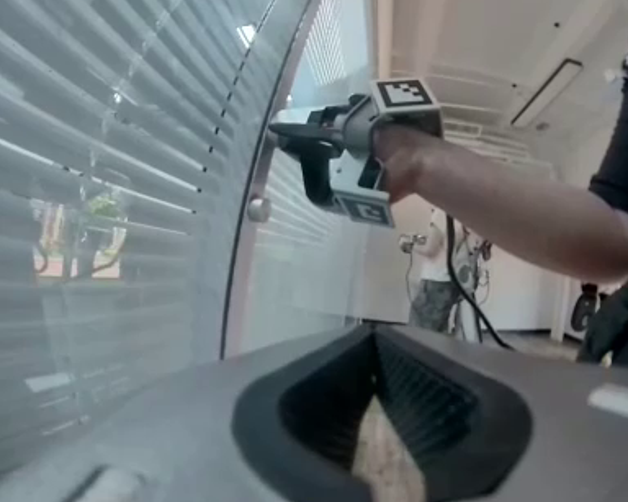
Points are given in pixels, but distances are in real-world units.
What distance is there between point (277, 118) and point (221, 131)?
77mm

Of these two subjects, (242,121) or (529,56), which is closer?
(242,121)

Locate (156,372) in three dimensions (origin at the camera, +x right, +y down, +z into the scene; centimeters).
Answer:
(-14.2, 11.1, 20.5)

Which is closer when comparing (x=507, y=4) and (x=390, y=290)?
(x=507, y=4)

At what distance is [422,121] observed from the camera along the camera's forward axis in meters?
0.21

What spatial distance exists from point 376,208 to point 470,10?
2.72 m

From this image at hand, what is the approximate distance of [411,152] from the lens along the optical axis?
207 millimetres

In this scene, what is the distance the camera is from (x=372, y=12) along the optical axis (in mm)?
833

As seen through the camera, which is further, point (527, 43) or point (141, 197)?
point (527, 43)

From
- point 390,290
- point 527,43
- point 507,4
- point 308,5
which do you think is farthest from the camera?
point 390,290

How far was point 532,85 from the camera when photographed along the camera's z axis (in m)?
1.85

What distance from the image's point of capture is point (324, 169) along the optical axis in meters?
0.28

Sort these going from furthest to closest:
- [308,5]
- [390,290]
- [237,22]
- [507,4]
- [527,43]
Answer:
[390,290] → [527,43] → [507,4] → [308,5] → [237,22]

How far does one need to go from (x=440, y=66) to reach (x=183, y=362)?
10.965ft

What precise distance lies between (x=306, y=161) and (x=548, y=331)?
16.015 ft

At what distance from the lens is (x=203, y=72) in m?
0.19

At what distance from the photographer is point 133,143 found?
0.15 metres

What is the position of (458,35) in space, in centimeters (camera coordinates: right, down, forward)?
(140.8, -216.3, 162.8)

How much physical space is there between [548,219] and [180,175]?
33.8 centimetres

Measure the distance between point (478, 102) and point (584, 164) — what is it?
1.91m

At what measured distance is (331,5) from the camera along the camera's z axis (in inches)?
16.37

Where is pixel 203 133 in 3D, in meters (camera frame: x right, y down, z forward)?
(-0.110, -0.108, 0.216)

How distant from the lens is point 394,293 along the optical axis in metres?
3.11
